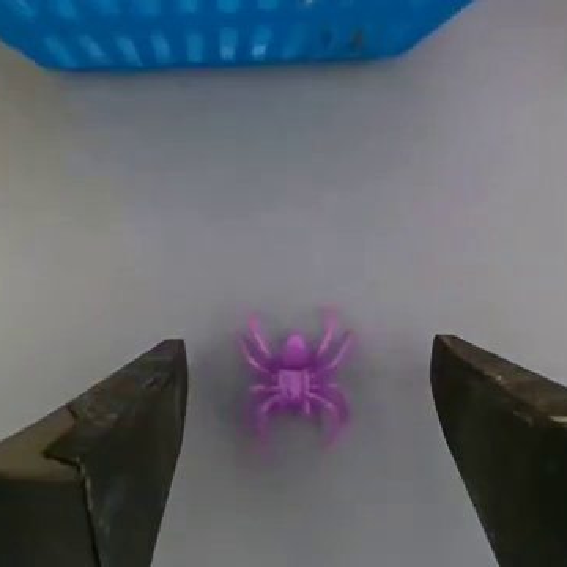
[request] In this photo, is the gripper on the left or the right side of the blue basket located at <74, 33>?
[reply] Right
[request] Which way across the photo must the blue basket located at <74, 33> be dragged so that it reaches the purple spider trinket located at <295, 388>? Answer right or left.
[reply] Right
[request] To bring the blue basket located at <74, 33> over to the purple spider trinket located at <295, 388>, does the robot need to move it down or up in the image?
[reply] Down
